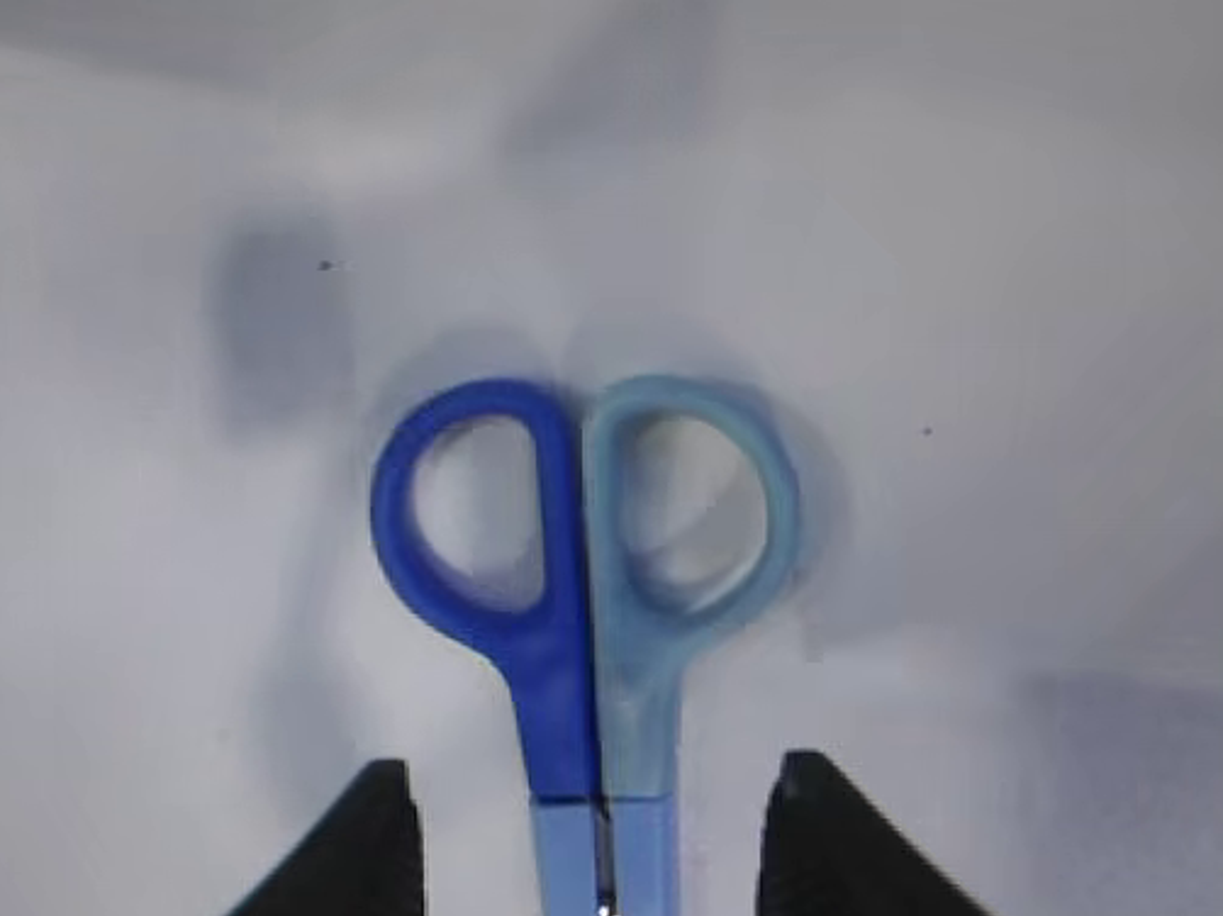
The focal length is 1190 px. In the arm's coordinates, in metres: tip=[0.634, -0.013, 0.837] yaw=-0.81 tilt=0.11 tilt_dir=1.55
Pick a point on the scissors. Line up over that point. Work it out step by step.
Scissors: pixel (583, 707)
Where the gripper would land: (598, 656)
Gap right in the picture ~ -0.003 m
Gap up in the picture ~ -0.007 m
Picture right, in the arm's axes = (cos(yaw), sin(yaw)) = (cos(-0.81), sin(-0.81)) = (0.689, -0.724)
Picture up, in the arm's axes = (-sin(yaw), cos(yaw)) = (0.724, 0.689)
Move = gap right * picture right + gap up * picture up = -0.003 * (0.689, -0.724) + (-0.007) * (0.724, 0.689) = (-0.007, -0.003) m
Target = tip + move = (0.634, -0.013) + (-0.007, -0.003) = (0.627, -0.016) m
Distance to move = sqrt((-0.007)**2 + (-0.003)**2) = 0.008 m
Lined up already (within 0.02 m)? 0.008 < 0.02, so yes
